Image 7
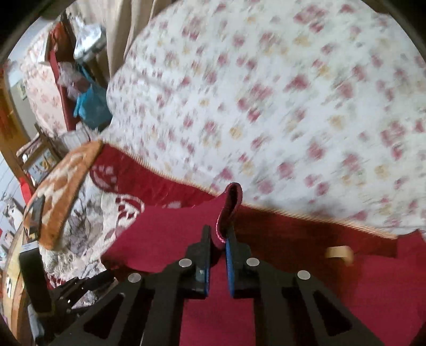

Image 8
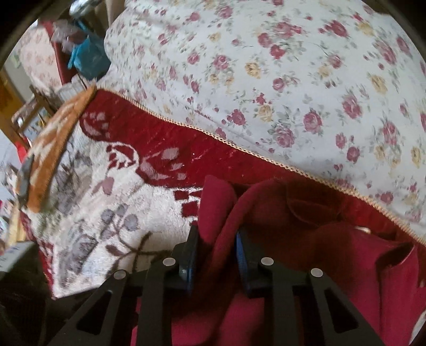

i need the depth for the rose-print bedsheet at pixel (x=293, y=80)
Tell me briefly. 15 cm or so.
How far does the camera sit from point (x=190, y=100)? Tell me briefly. Estimated at 26 cm.
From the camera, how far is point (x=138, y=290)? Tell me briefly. Depth: 6 cm.
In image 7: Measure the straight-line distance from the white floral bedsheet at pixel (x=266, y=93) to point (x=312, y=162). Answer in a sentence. I'd say 13 cm.
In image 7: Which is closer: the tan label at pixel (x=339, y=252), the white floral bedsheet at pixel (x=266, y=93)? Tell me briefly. The tan label, I think.
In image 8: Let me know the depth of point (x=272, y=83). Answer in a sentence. That's 17 cm.
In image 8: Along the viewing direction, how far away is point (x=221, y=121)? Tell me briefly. Roughly 25 cm.
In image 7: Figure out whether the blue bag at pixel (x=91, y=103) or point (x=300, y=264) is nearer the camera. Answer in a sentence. Point (x=300, y=264) is closest.
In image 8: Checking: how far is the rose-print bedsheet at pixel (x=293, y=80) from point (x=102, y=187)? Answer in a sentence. I'd say 36 cm.
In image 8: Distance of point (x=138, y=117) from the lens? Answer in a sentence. I'd say 33 cm.
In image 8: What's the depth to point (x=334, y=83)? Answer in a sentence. It's 12 cm away.
